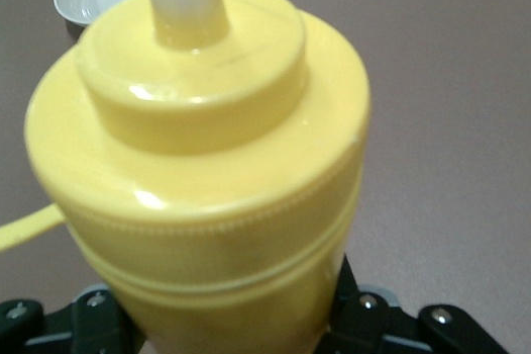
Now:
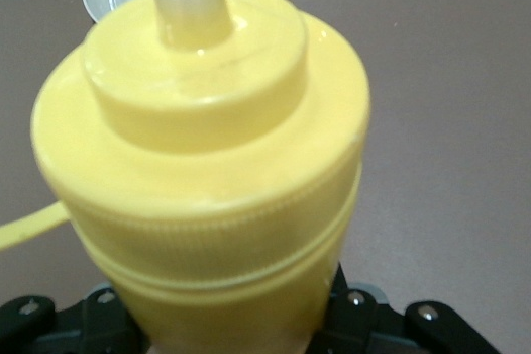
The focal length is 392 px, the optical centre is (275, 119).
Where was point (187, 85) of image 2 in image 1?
moved
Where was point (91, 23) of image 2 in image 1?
[65, 31]
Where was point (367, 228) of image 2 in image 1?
hidden
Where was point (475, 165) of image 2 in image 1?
[454, 59]
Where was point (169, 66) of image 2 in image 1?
moved
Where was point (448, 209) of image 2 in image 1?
[435, 103]
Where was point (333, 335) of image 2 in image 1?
on the gripper
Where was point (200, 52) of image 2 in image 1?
moved
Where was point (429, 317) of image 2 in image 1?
on the gripper
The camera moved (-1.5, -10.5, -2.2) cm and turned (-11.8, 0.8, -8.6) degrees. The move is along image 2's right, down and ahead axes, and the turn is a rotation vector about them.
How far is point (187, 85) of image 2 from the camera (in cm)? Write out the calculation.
Match in image 1: it moved, so can't triangulate
Estimated depth ≈ 6.9 cm
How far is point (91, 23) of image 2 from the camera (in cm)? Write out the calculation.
Match in image 1: (65, 31)
Lens distortion: small
Corrected for the turn = (65, 31) rotated by (11.8, -0.8, 8.6) degrees = (64, -95)
Disparity in y = -95 - 23 = -118 px
Pixels from centre = -95 - 119 = -214 px
Depth = (focal length · move down - pixels from centre · move ahead) / disparity = (392 · (-10.5) - (-214) · (-2.2)) / (-118) = (-4116 - 470.8) / (-118) = -4586.8 / (-118) = 38.9 cm
